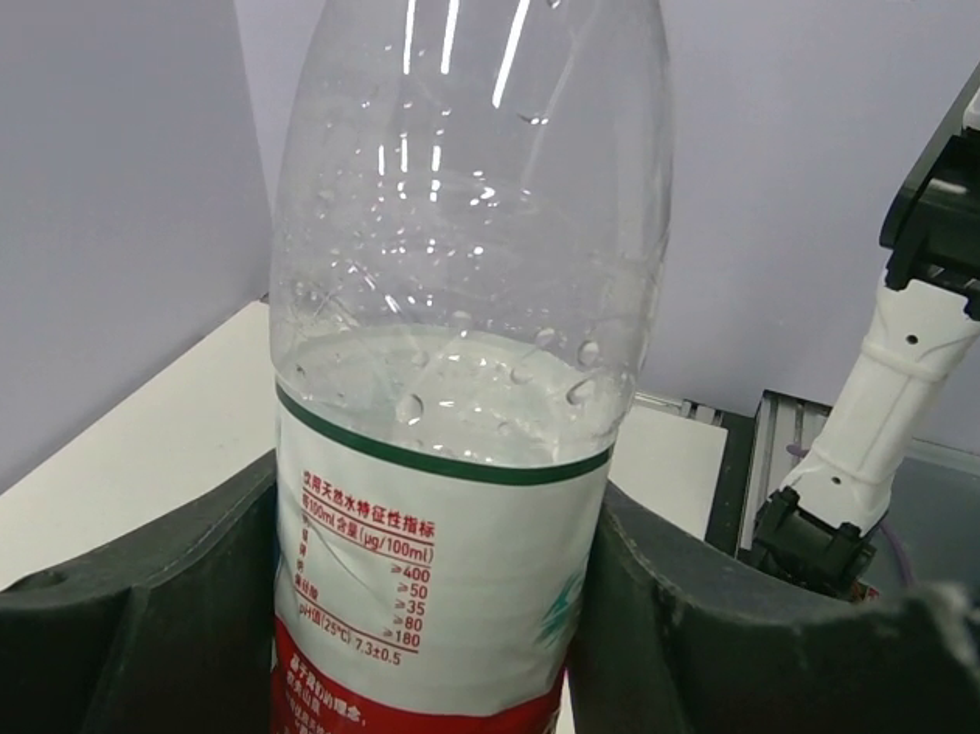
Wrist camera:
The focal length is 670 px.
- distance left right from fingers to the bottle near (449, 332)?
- 0.2 in to the right
